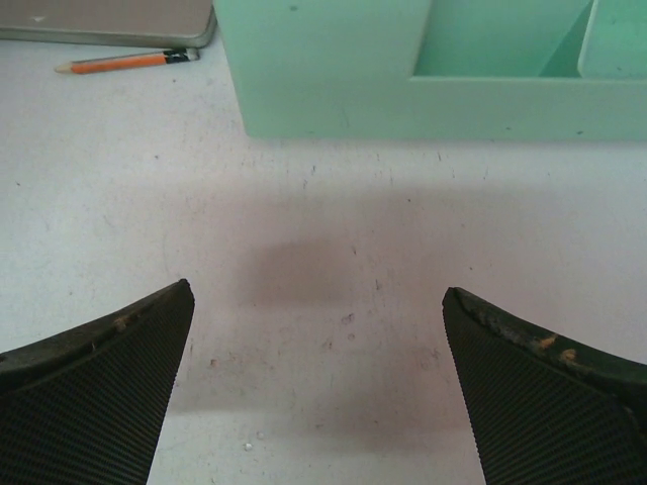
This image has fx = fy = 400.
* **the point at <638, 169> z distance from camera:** 22 centimetres.
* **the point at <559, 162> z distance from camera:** 22 centimetres.
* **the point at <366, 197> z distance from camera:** 21 centimetres.
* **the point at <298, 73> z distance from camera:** 18 centimetres.
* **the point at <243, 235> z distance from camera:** 20 centimetres.
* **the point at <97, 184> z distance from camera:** 21 centimetres.
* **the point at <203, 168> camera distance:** 22 centimetres.
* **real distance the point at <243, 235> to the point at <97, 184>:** 8 centimetres.
